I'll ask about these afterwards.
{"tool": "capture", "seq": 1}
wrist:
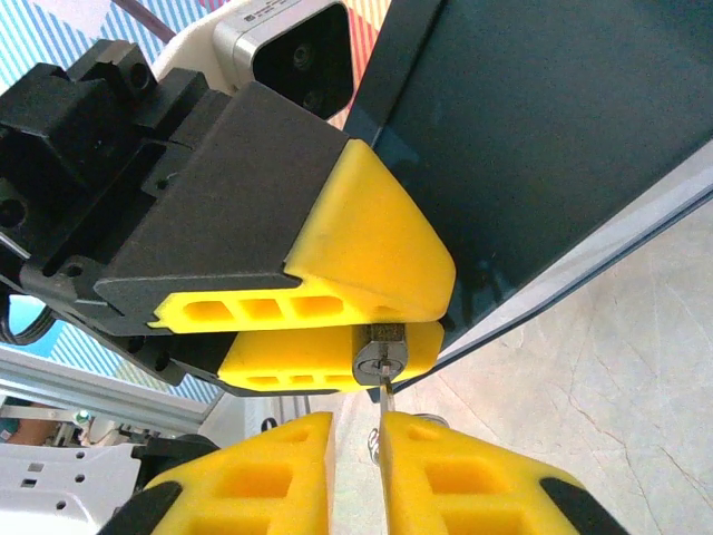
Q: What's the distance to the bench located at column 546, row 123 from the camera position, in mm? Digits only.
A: 80
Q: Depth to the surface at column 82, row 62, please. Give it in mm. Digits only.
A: 102
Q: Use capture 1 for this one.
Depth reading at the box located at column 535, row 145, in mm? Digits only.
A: 83
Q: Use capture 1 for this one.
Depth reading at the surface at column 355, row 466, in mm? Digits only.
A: 367
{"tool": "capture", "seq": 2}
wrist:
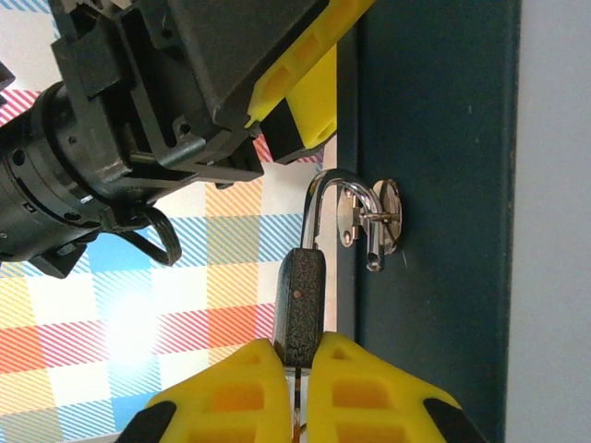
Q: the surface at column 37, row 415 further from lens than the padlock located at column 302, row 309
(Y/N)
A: Y
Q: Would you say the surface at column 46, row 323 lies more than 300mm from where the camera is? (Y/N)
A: Y
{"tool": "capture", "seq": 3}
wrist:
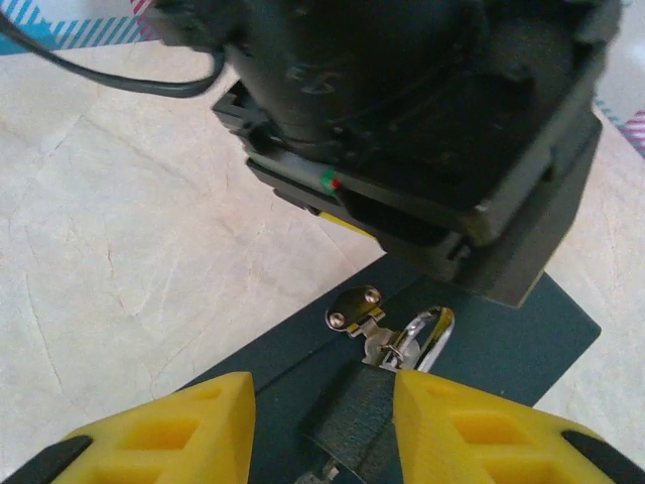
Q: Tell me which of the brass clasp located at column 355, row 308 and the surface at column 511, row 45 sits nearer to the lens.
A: surface at column 511, row 45
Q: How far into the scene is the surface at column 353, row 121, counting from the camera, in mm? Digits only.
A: 82
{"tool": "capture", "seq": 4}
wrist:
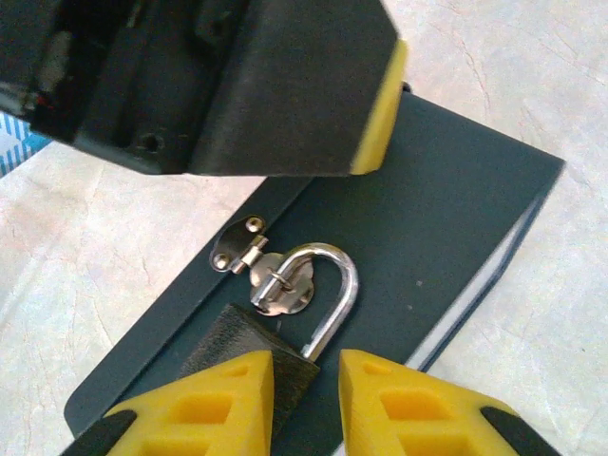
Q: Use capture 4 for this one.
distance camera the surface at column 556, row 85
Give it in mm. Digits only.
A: 250
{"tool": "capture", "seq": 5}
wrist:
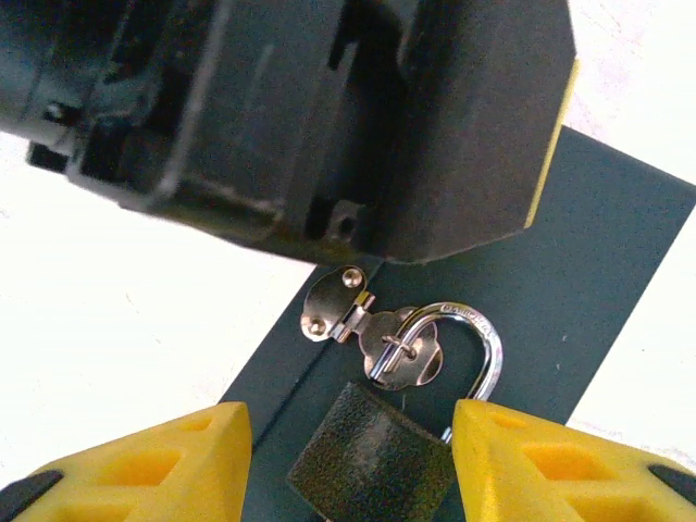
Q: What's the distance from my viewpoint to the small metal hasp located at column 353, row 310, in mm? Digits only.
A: 113
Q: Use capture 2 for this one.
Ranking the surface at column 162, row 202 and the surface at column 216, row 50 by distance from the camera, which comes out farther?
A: surface at column 162, row 202
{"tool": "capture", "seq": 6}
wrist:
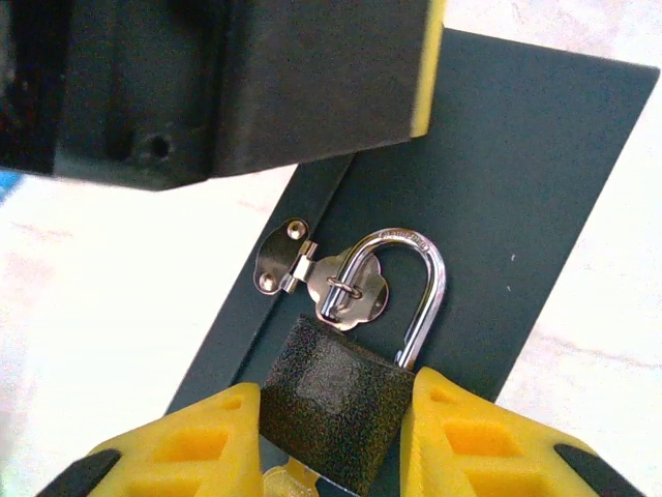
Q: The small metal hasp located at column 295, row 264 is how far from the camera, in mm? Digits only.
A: 111
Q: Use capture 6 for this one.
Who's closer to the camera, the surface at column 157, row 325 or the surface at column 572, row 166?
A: surface at column 572, row 166
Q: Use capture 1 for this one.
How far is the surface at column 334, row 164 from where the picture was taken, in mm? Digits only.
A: 88
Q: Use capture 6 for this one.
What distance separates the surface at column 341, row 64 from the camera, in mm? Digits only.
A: 65
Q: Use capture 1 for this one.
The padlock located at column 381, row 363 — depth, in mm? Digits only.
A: 105
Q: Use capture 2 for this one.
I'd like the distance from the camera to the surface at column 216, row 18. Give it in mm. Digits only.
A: 87
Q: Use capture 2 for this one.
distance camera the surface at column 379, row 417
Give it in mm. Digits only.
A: 58
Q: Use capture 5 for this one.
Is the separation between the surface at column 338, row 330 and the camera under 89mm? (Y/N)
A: N
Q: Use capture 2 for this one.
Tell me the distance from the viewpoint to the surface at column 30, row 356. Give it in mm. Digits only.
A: 574
